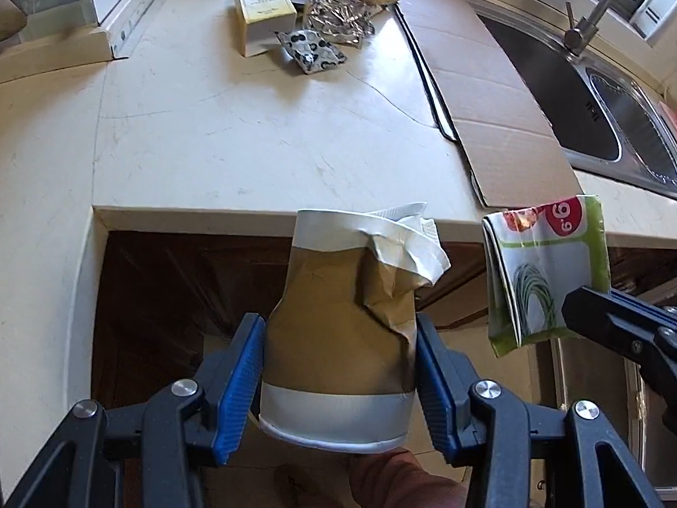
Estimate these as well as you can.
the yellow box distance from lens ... 0.290 m
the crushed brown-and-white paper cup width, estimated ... 0.046 m
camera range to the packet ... 0.129 m
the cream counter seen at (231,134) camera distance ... 0.273 m
